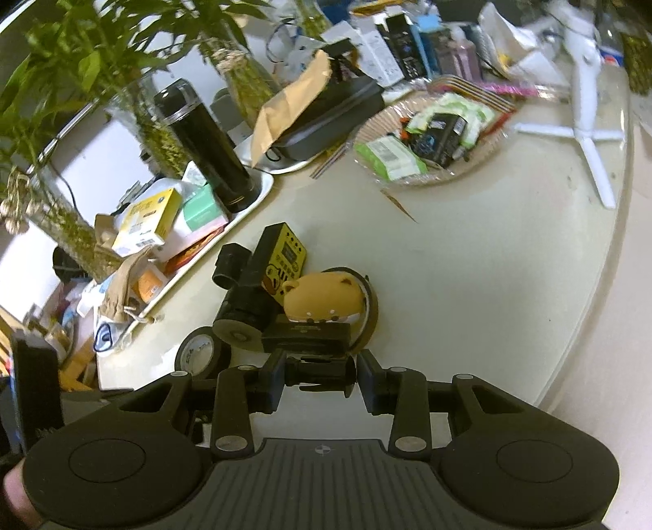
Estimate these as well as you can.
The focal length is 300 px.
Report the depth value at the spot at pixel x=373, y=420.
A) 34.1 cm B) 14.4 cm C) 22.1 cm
C) 22.1 cm
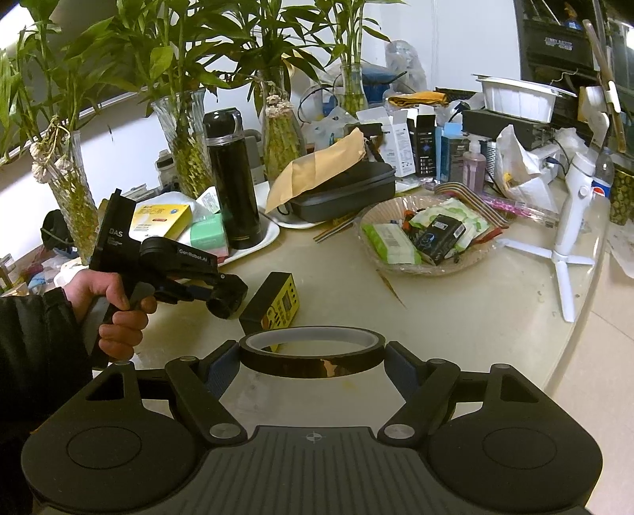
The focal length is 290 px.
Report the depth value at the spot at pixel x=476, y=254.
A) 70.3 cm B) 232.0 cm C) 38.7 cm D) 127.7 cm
C) 38.7 cm
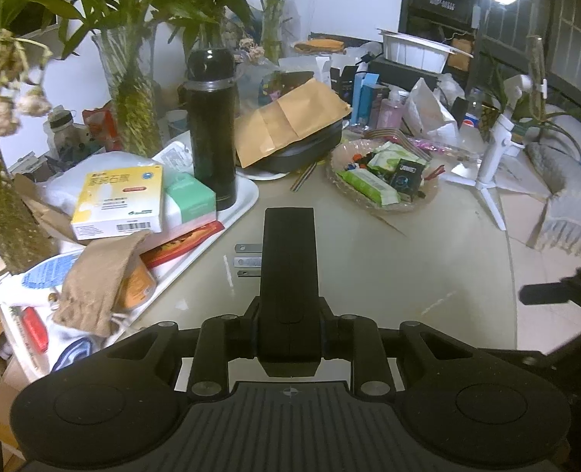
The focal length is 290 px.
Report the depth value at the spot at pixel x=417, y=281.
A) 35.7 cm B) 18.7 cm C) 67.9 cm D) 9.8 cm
A) 35.7 cm
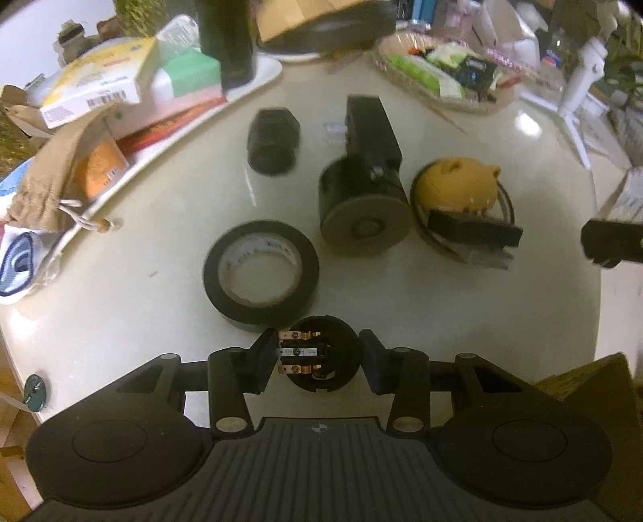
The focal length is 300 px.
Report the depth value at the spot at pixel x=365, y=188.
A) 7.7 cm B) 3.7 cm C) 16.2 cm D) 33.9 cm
C) 16.2 cm
